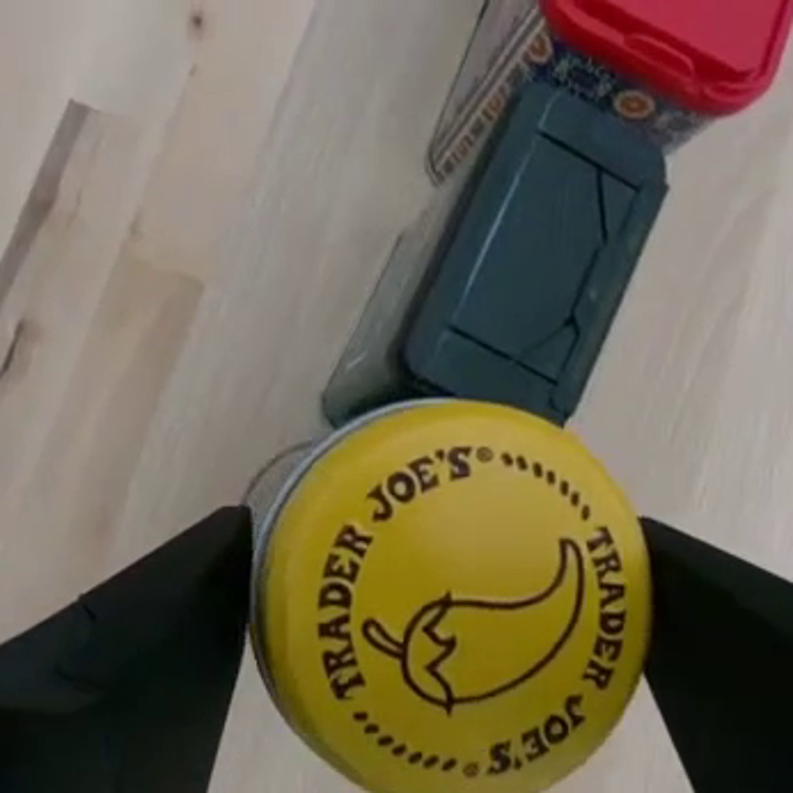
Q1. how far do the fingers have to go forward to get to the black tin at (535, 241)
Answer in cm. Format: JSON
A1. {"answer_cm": 2.9}

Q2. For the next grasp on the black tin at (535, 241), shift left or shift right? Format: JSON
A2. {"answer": "right"}

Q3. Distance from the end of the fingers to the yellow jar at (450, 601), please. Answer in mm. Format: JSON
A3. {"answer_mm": 24}

